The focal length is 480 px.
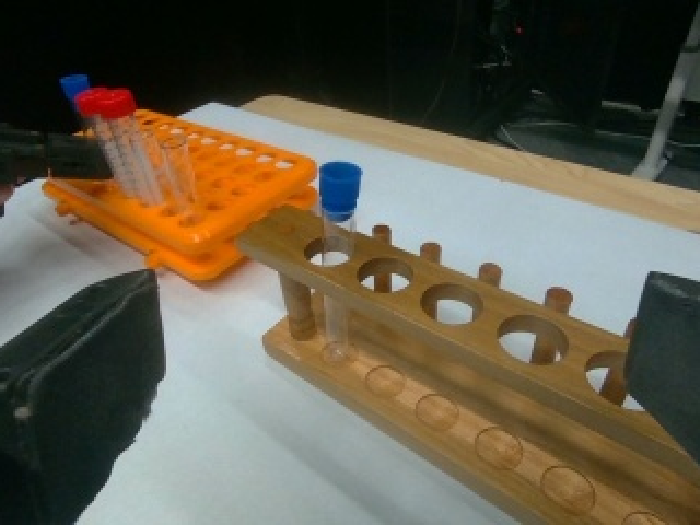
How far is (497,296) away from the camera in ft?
0.58

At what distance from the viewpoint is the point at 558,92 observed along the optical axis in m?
1.75

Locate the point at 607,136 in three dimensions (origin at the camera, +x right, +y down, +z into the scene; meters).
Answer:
(0.966, -0.473, 1.789)

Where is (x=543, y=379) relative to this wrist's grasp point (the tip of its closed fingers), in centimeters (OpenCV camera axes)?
(5.2, 3.0, 3.5)

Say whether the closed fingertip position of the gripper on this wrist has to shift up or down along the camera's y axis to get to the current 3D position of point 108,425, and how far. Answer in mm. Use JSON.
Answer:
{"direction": "down", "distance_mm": 18}

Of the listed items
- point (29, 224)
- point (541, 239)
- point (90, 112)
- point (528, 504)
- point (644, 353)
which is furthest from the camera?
point (29, 224)

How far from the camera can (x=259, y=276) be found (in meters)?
0.33

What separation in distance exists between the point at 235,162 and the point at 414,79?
1.30 meters

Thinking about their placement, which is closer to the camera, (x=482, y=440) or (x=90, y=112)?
(x=482, y=440)

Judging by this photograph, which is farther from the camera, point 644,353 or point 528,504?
point 528,504

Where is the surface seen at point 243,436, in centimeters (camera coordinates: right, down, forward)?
(-5.3, 8.6, 23.5)

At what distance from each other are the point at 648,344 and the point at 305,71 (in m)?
1.64

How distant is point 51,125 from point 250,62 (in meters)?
0.70

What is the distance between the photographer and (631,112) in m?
1.93

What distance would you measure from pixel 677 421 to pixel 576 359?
77mm

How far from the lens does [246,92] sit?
1567 mm

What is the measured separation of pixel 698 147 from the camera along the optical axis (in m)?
1.61

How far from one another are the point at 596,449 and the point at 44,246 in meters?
0.41

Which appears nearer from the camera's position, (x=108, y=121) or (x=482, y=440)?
(x=482, y=440)

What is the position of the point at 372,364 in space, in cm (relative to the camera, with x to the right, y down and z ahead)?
(1.2, 5.2, 24.4)

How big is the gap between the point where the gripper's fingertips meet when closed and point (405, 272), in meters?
0.09

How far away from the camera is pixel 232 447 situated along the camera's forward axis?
9.11 inches

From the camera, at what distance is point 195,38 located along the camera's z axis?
4.429ft

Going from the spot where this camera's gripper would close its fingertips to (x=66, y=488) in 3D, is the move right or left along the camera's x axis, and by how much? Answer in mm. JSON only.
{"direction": "left", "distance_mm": 45}

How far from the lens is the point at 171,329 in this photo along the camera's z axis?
0.978ft

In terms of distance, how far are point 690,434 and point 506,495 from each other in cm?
13.3

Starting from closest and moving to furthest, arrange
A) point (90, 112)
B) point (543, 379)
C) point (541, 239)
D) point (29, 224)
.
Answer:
point (543, 379)
point (90, 112)
point (541, 239)
point (29, 224)
